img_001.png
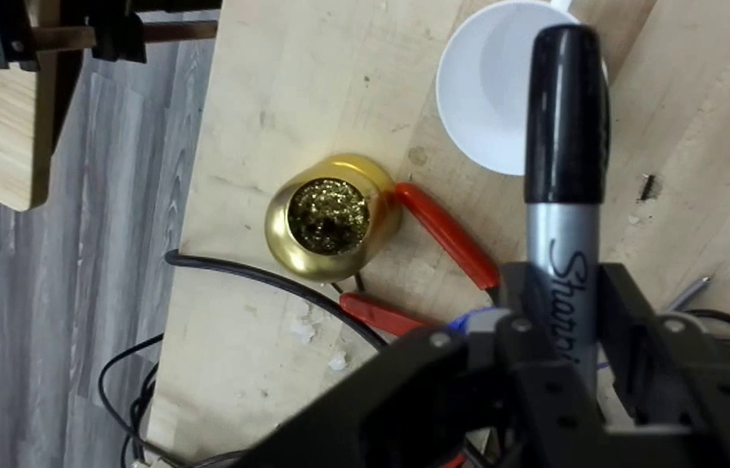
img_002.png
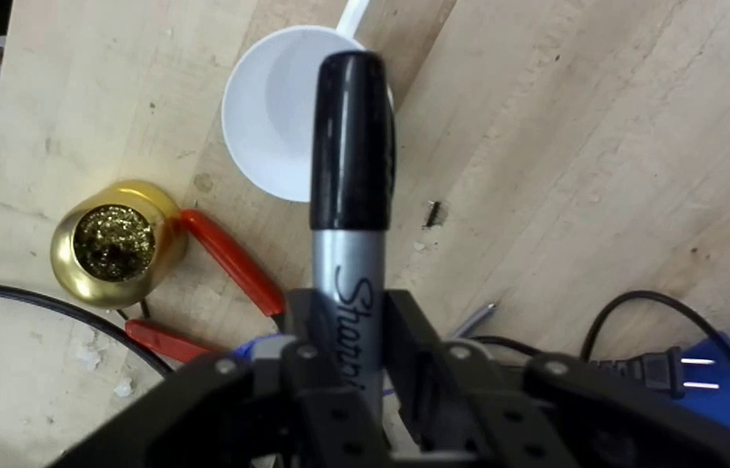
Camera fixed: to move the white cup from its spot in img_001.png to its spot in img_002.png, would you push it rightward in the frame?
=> no
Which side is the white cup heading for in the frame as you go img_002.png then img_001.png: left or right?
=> right
